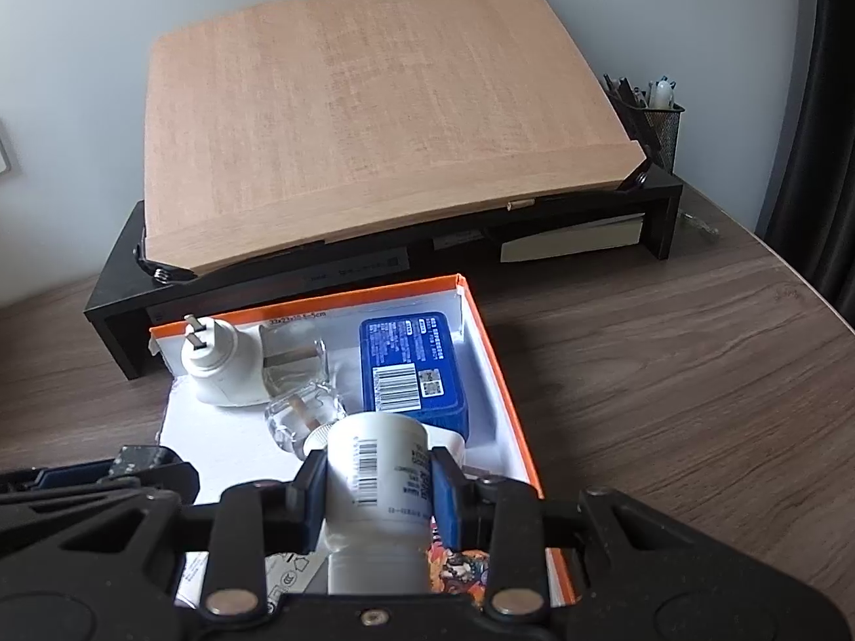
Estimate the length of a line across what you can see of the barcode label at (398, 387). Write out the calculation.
True size: about 2.5 cm
Opposite edges: (373, 390), (418, 385)
Size in pixels = sqrt((418 - 373)^2 + (390 - 385)^2) = 45 px
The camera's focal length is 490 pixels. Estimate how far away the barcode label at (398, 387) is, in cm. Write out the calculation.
Depth = focal length * true size / size in pixels = 490 * 2.5 / 45 = 27.2 cm
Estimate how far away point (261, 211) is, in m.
0.311
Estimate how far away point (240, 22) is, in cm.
37.0
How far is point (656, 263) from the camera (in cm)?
38.0
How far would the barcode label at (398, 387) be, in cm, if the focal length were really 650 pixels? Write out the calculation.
Depth = focal length * true size / size in pixels = 650 * 2.5 / 45 = 36.1 cm
